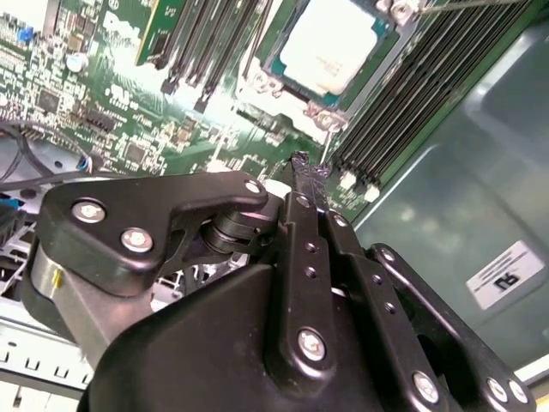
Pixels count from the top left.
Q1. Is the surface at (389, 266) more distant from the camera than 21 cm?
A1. no

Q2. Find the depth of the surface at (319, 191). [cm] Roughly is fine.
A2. 15 cm or so.

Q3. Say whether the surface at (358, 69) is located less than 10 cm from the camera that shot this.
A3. no

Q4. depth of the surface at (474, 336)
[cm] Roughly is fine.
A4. 10 cm, roughly.

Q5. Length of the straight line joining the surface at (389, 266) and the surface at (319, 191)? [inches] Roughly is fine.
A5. Around 2 in.

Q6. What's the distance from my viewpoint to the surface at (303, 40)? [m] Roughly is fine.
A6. It's roughly 0.18 m from the lens.

